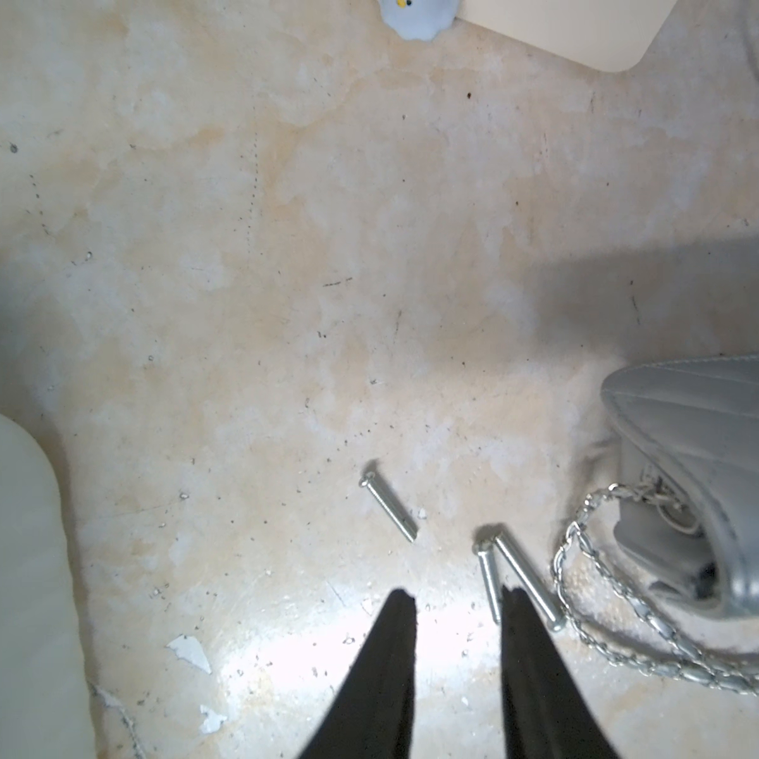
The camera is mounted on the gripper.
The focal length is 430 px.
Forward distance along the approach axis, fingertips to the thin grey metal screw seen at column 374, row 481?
79 millimeters
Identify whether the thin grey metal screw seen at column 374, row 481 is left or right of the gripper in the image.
Left
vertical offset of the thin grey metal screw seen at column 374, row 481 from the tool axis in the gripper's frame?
Down: 29 millimeters
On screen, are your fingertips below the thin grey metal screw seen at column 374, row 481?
Yes
